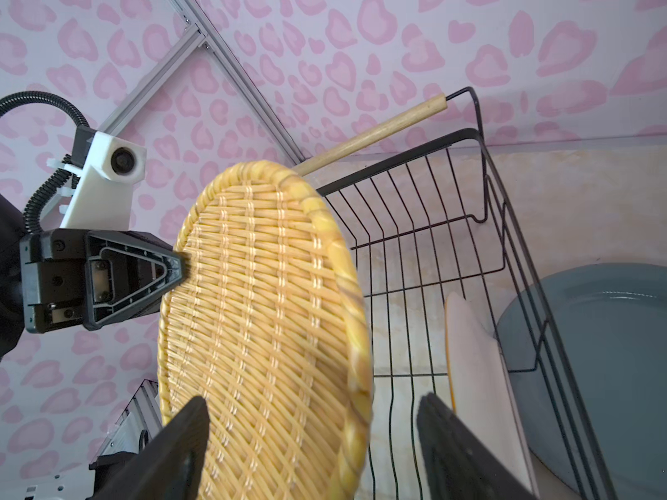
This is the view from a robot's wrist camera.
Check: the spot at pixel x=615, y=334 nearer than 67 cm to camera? Yep.
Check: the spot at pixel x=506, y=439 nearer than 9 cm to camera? Nope.
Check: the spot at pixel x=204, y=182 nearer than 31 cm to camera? Nope.
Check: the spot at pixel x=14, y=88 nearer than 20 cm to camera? Nope.
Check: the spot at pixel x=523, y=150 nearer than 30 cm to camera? Nope.
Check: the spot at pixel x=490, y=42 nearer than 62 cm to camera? Yep.
